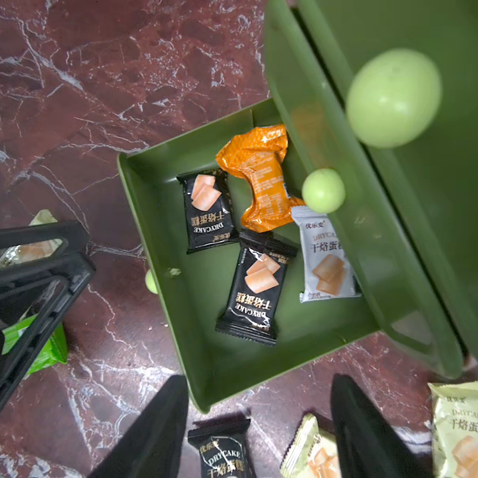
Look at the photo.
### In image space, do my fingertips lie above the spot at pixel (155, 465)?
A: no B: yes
B

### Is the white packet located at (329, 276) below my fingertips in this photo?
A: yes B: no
B

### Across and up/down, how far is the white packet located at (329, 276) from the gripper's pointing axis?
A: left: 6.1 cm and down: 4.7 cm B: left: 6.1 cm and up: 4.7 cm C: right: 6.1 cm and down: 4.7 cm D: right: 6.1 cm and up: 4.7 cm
C

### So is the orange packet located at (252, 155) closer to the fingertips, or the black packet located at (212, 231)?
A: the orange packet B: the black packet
B

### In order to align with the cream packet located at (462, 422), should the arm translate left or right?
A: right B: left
A

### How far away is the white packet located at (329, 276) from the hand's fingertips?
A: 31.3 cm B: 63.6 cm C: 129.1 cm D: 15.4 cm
D

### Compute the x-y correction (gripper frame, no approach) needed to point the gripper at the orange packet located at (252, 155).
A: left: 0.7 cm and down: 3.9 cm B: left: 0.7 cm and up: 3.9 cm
B

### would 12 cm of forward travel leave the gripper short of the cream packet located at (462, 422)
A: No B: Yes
A

